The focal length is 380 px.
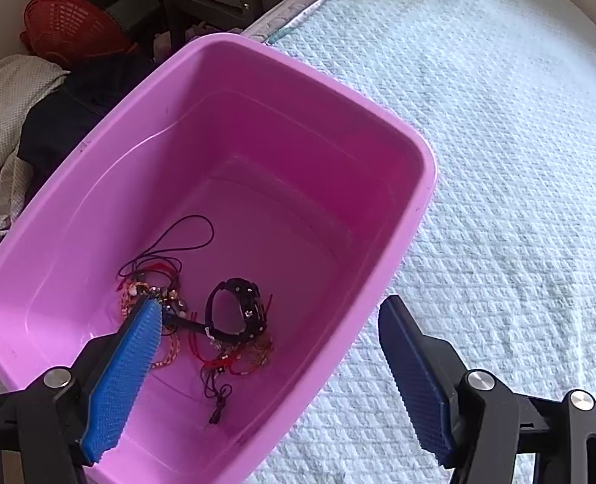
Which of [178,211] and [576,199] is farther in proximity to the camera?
[576,199]

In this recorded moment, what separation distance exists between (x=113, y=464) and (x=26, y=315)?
16.5 cm

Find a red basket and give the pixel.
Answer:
(66, 27)

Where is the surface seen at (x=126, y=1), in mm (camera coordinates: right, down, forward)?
(-609, -864, 1055)

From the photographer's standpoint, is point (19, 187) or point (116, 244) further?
point (19, 187)

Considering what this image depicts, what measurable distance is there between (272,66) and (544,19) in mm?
809

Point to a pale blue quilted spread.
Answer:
(574, 165)

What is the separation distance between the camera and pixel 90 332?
0.391m

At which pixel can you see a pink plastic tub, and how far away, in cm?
(397,251), 25.8 cm

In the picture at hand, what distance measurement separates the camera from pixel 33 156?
0.569m

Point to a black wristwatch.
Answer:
(237, 306)

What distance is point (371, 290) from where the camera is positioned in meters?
0.248

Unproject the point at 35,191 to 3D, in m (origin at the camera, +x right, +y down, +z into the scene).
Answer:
(-0.563, -0.100, 0.663)

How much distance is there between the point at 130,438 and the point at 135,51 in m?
0.825

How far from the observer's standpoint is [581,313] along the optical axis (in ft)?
1.451

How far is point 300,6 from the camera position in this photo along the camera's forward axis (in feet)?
1.982

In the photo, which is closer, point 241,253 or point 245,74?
point 245,74

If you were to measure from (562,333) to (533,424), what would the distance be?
48.4cm

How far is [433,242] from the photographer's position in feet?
1.502

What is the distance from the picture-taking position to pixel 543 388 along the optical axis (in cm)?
40.6

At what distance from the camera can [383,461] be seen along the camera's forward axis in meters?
0.376
